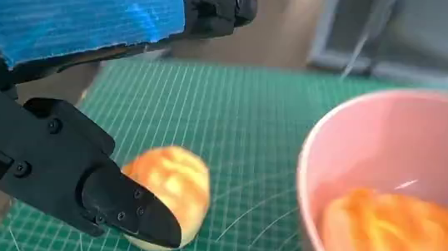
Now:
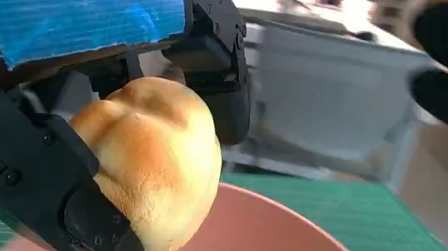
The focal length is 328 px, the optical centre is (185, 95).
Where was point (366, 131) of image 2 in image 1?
out of view
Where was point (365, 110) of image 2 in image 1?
out of view
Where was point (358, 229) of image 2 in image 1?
out of view
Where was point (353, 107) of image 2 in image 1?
out of view
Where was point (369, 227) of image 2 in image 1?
out of view
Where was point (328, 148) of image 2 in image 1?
out of view
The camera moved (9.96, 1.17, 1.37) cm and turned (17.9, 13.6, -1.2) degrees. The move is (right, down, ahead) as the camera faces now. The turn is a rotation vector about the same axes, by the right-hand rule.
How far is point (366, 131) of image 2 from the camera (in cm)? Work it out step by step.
Match in image 1: out of view, so can't triangulate
Estimated depth ≈ 90.6 cm
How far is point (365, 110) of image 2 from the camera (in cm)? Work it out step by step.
Match in image 1: out of view, so can't triangulate
Estimated depth ≈ 88.3 cm
